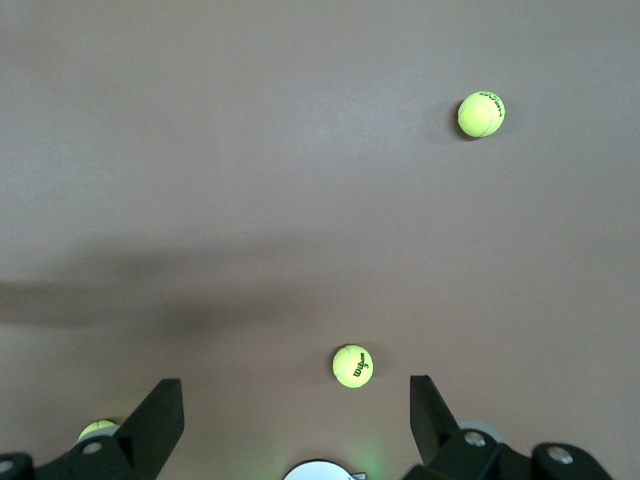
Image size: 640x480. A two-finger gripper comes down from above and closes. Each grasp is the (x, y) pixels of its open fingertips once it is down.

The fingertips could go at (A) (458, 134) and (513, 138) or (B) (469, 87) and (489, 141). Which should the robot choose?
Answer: B

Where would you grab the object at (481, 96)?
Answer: [[471, 88], [485, 142]]

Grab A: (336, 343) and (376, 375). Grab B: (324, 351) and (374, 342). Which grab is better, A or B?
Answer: A

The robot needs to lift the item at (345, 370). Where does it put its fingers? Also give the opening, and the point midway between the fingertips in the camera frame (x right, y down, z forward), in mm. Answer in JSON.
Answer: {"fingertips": [[327, 367], [376, 358]], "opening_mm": 86, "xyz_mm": [51, 207, 659]}

